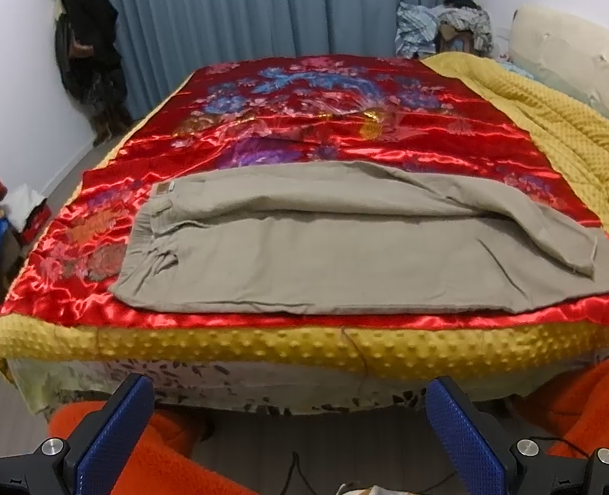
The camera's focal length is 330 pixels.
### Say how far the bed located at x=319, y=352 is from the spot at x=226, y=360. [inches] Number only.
4.9

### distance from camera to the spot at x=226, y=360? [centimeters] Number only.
39.9

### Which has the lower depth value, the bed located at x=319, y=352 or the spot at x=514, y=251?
bed located at x=319, y=352

